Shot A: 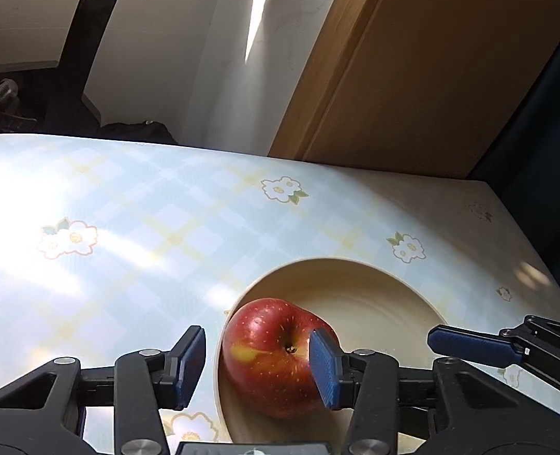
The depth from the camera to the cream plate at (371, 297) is 30 centimetres.
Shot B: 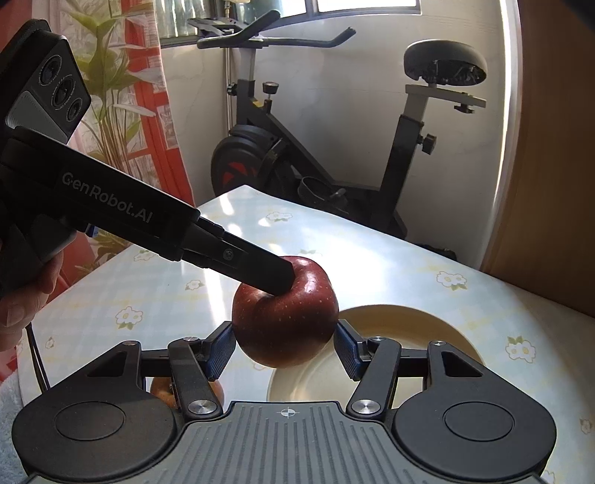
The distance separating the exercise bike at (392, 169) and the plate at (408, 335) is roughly 57 centimetres.
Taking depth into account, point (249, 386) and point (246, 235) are 27 centimetres apart.
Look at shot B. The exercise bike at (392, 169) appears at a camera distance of 69 centimetres.
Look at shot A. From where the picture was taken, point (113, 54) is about 83 centimetres away.
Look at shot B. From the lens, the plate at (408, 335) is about 26 centimetres away.
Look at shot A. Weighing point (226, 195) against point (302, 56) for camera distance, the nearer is point (226, 195).
